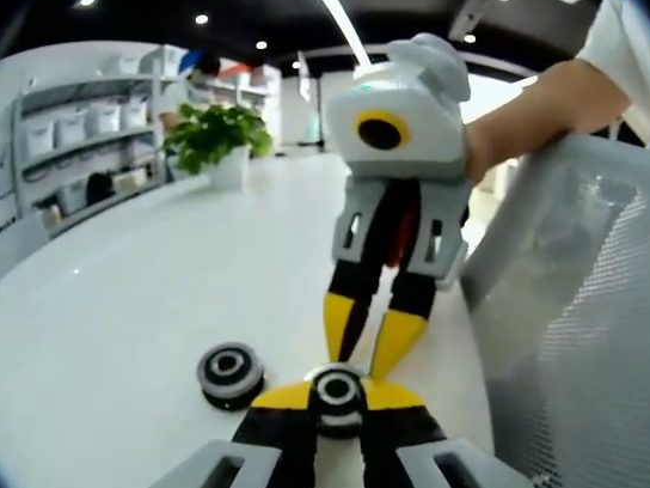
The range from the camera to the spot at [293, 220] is 0.418 m.
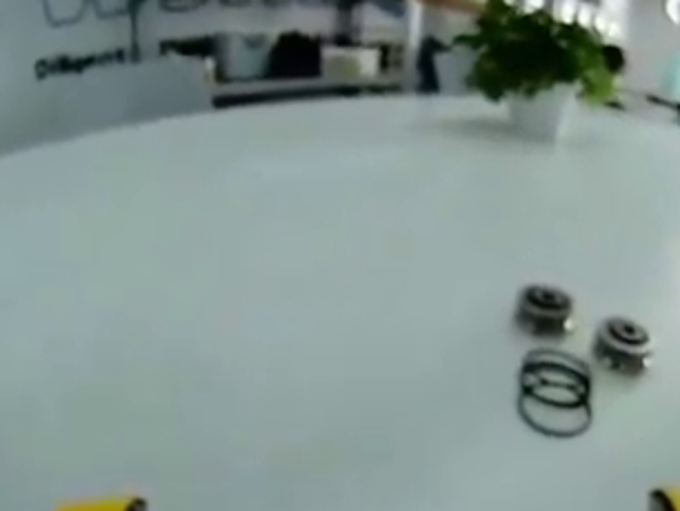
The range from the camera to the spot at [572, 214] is 0.508 m.
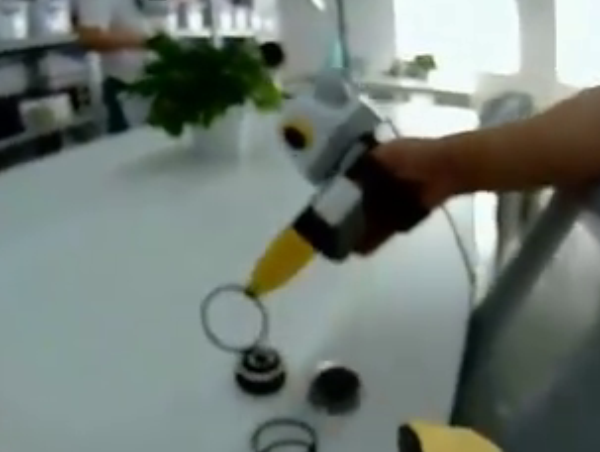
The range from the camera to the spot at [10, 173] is 0.969 m.
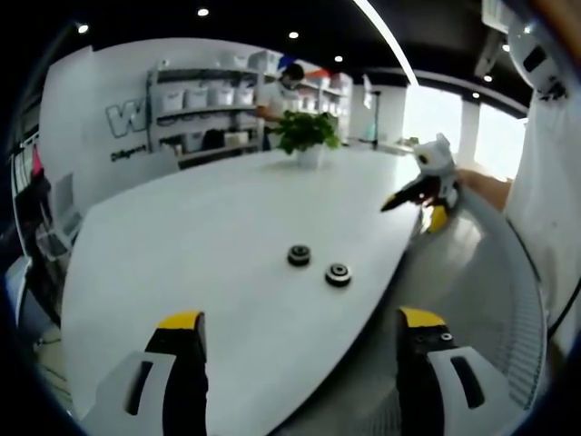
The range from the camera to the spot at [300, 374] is 0.167 m.
